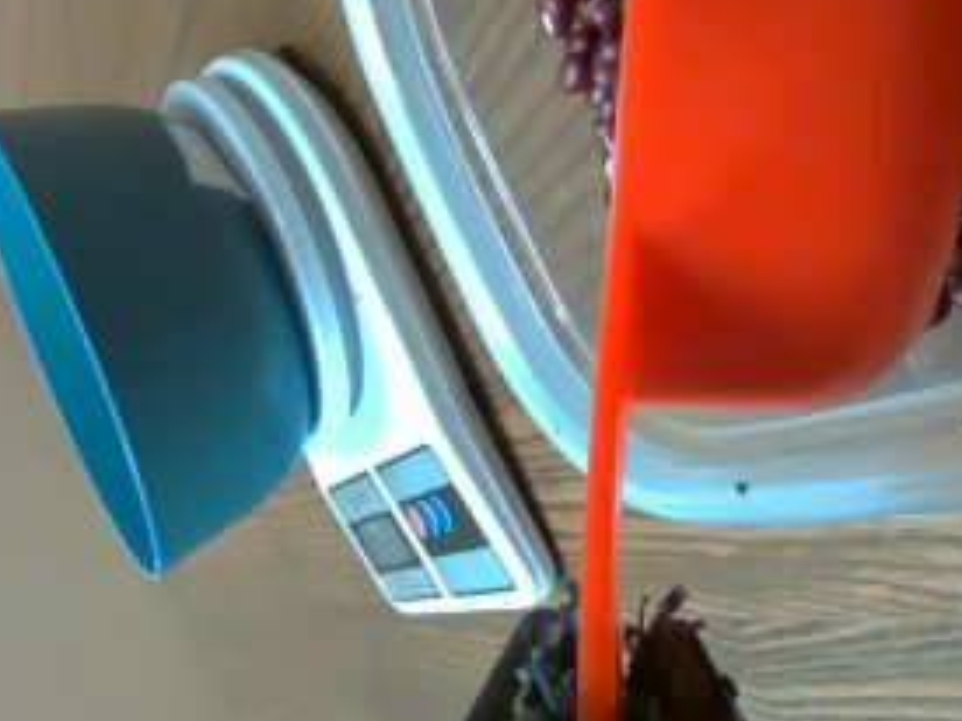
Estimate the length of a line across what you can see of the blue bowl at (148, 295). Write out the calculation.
Physical size ≈ 13.8 cm
Edges: (70, 111), (245, 512)
Size in the image = √((245 - 70)² + (512 - 111)²) = 438 px
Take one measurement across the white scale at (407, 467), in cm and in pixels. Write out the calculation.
Physical size ≈ 21.2 cm
Edges: (217, 59), (474, 608)
Size in the image = √((474 - 217)² + (608 - 59)²) = 606 px
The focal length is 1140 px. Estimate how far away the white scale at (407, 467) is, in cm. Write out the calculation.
Depth = focal length · physical size / size in the image = 1140 · 21.2 / 606 = 39.9 cm
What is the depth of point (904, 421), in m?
0.116
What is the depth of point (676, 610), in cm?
31.7
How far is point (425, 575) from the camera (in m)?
0.429
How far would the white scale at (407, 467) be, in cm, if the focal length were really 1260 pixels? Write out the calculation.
Depth = focal length · physical size / size in the image = 1260 · 21.2 / 606 = 44.1 cm
